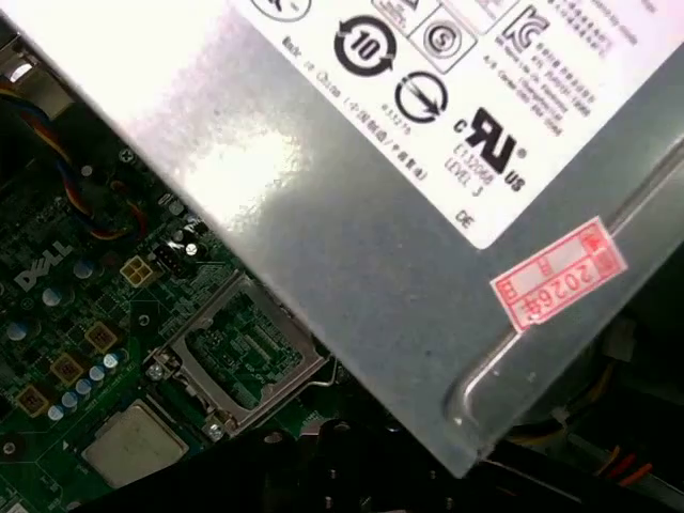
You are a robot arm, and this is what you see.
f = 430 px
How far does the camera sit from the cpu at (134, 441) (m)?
0.172 m
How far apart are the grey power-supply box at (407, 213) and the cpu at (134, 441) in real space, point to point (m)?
0.175 m
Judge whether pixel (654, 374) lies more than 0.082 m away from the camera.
Yes
